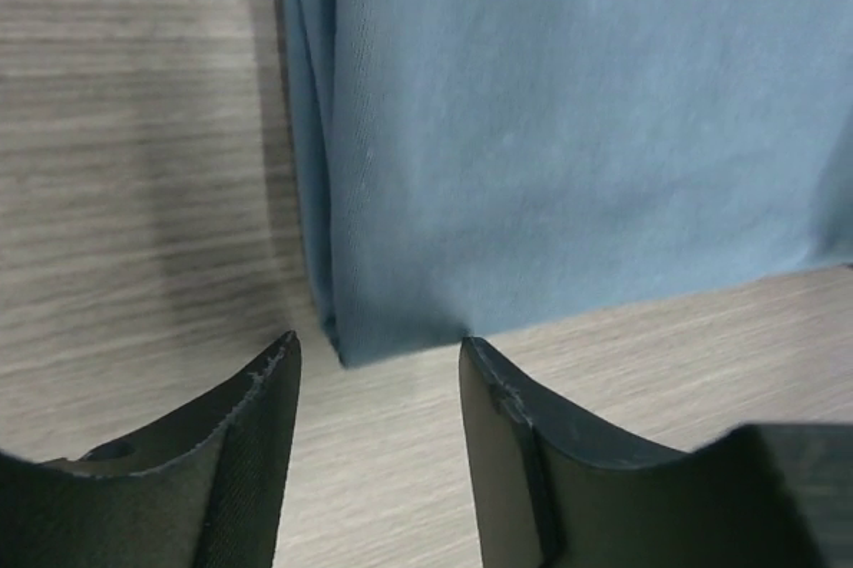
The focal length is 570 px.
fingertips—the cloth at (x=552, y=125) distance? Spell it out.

seventy-four millimetres

